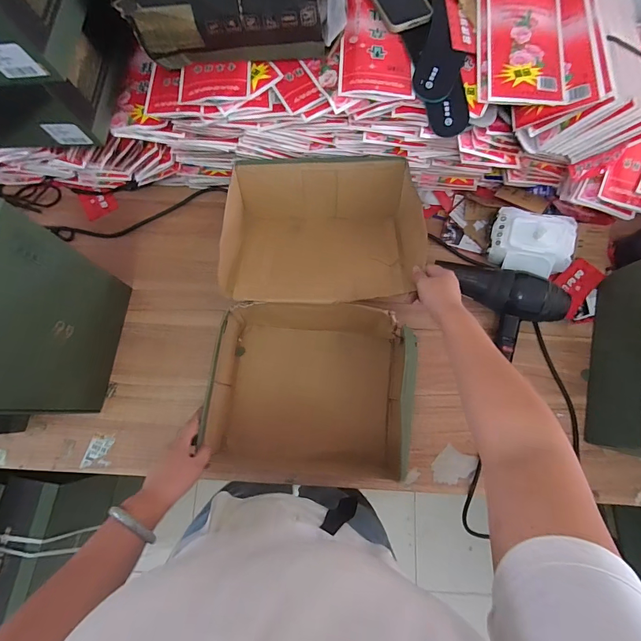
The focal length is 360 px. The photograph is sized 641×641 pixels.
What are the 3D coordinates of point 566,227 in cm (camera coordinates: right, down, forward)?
(45.7, -17.3, 66.2)

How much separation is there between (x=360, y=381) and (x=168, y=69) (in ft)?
2.119

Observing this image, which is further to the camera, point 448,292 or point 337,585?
point 448,292

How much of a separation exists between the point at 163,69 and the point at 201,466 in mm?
664

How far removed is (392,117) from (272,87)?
0.207 metres

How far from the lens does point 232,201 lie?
656 millimetres

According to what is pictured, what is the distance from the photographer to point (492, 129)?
0.605 m

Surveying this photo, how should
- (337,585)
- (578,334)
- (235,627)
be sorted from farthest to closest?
(578,334)
(337,585)
(235,627)

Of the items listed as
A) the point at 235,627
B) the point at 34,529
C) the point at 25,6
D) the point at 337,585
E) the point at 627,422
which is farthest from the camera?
the point at 34,529

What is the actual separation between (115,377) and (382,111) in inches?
26.63

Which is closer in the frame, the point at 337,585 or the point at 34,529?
the point at 337,585

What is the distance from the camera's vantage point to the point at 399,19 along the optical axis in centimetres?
58.7

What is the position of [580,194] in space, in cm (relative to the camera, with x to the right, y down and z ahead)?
(47.3, -23.0, 65.1)

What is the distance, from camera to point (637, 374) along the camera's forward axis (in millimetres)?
554

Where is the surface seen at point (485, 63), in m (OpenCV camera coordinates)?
(0.258, -0.401, 0.558)

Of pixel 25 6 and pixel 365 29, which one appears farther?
pixel 365 29

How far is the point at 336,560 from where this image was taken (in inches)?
10.80

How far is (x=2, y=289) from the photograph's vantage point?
1.465 feet

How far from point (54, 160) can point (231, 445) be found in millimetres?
685

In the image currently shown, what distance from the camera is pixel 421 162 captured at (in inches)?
26.36

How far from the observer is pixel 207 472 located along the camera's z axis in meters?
0.626

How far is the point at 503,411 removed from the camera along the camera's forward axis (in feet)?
1.208

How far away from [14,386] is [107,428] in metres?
0.208
